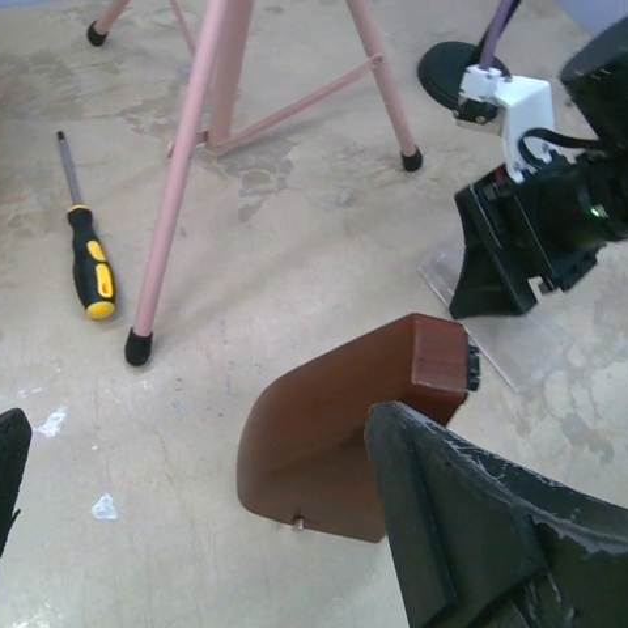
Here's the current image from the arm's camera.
Prompt: Someone facing the camera is told to glance toward the tripod leg at pixel 136,352. With 12 o'clock straight ahead, should they glance nearer 9 o'clock or 3 o'clock?
Response: 3 o'clock

Prompt: Which word, right or left, makes 'the tripod leg at pixel 136,352 is not to the ___ of the gripper' true from the camera's view?
Response: right

